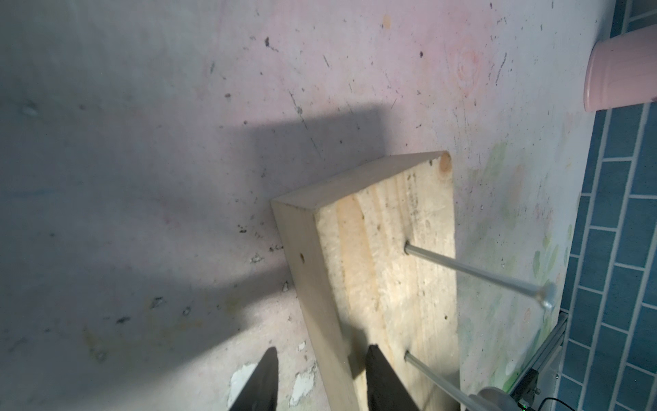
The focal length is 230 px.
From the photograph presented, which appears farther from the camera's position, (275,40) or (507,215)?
(507,215)

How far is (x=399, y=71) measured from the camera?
0.135 metres

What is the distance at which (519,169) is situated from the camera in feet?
0.837

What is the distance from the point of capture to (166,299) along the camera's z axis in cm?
8.8

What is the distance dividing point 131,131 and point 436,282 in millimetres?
140

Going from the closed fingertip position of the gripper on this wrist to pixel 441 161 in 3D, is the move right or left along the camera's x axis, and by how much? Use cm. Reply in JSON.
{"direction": "right", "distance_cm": 5.5}

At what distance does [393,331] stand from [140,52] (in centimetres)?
13.5

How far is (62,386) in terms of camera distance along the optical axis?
76 mm

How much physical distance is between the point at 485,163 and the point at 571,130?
0.258 m

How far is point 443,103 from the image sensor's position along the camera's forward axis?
6.39 inches

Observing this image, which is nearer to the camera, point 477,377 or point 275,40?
point 275,40

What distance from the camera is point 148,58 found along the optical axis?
0.075 meters

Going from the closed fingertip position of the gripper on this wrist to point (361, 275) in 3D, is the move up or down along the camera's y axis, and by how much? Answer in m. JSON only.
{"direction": "up", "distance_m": 0.031}

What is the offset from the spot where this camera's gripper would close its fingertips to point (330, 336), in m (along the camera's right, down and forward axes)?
(0.004, -0.004, 0.003)

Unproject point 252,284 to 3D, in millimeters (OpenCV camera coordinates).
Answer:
(-31, 27, 105)

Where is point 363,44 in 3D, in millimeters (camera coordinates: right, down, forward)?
(22, -85, 118)

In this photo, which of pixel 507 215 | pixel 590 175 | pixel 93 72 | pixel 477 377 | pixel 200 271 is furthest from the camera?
pixel 590 175

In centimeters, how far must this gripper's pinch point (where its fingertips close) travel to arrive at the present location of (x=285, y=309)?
2.9

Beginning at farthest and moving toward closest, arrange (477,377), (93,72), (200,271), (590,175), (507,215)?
(590,175)
(477,377)
(507,215)
(200,271)
(93,72)

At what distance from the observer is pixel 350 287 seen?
0.085 m

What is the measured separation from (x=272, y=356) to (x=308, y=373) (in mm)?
54

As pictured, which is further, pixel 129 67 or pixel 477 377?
pixel 477 377

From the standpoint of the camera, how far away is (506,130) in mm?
223

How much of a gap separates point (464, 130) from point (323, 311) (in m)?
0.175

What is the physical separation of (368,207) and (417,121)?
9.7 centimetres

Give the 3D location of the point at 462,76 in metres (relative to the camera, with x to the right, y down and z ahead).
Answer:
(0.104, -0.099, 0.170)

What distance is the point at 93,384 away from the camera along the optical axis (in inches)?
3.14
